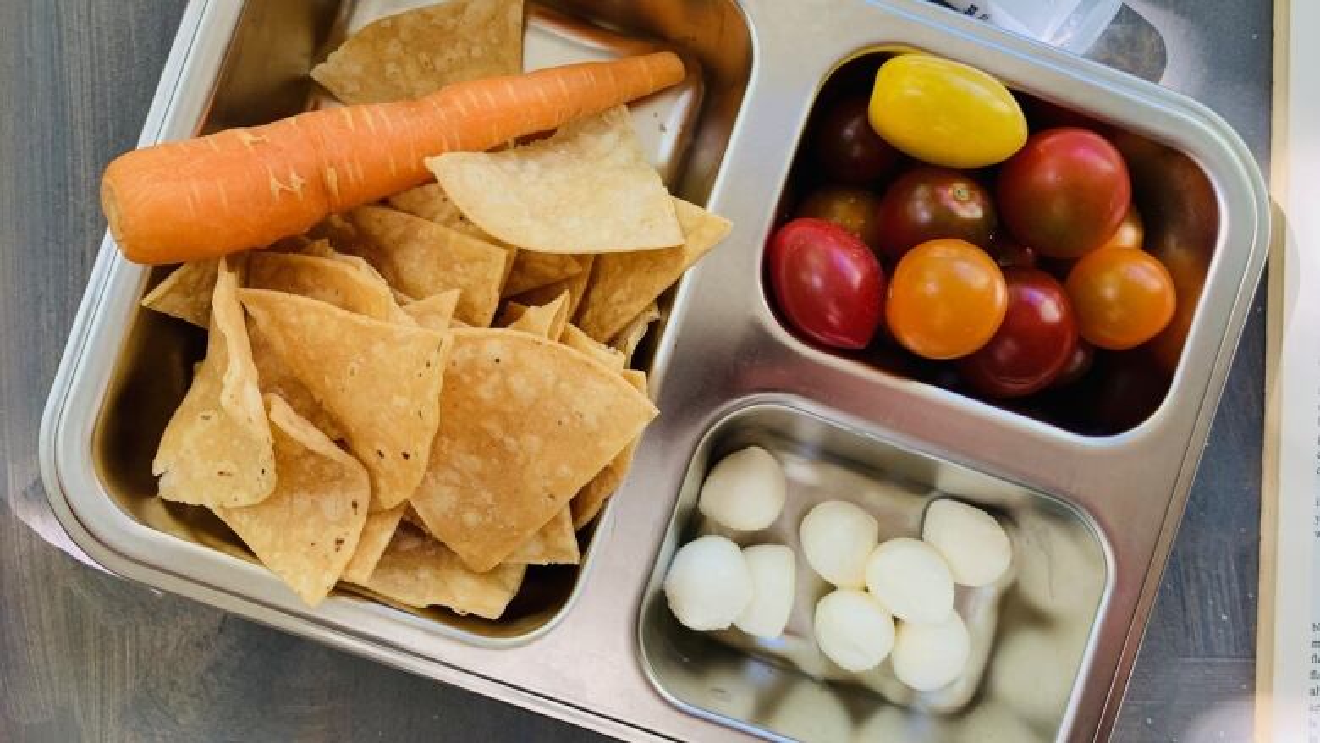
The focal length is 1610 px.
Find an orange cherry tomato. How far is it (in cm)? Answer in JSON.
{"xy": [946, 300], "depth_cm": 37.2}
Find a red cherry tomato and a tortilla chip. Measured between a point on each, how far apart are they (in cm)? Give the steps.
Red cherry tomato: pixel (1065, 192), depth ≈ 38.1 cm
Tortilla chip: pixel (566, 192), depth ≈ 38.3 cm
Gap across the image ≈ 11.8 cm
Depth gap = 38.3 − 38.1 = 0.2 cm
Total distance = √(gap across the image² + depth gap²) = √(11.8² + 0.2²) = 11.8 cm
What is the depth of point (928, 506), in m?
0.42
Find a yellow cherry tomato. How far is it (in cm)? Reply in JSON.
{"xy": [945, 112], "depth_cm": 37.6}
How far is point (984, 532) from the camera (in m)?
0.41
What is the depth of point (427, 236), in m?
0.38
